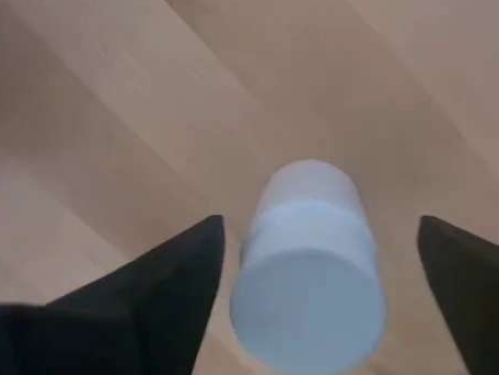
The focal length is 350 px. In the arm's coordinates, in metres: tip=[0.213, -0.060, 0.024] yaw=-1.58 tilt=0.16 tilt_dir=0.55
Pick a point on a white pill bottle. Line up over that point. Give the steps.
White pill bottle: pixel (308, 268)
Spot straight below the gripper: (325, 237)
Offset right in the picture: about -0.004 m
Offset up in the picture: about 0.005 m, after correcting for the viewing angle (in raw pixels, the point is below the landing spot)
Picture right, in the arm's axes = (cos(yaw), sin(yaw)) = (cos(-1.58), sin(-1.58)) = (-0.009, -1.000)
Picture up, in the arm's axes = (-sin(yaw), cos(yaw)) = (1.000, -0.009)
Move = offset right * picture right + offset up * picture up = -0.004 * (-0.009, -1.000) + 0.005 * (1.000, -0.009) = (0.005, 0.004) m
Goal = tip + move = (0.213, -0.060) + (0.005, 0.004) = (0.218, -0.056) m
Distance to move = sqrt(0.005^2 + 0.004^2) = 0.006 m
Already lined up (within 0.02 m)? 0.006 < 0.02, so yes
